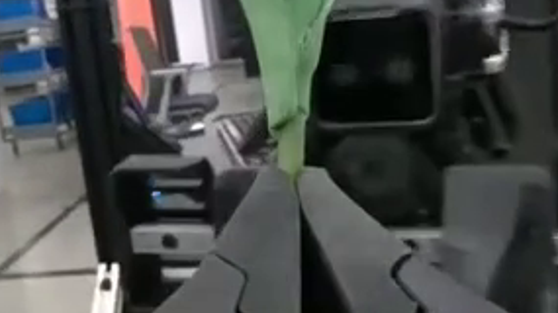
What is the distance between the camera and the spot at pixel 212,8 (m)?
Answer: 4.904 m.
Estimate the distance from the camera to the spot at pixel 173,40. (in m)
Answer: 4.847 m.
How far back from the lens is the spot at pixel 461,222 (m)?
Answer: 0.192 m.
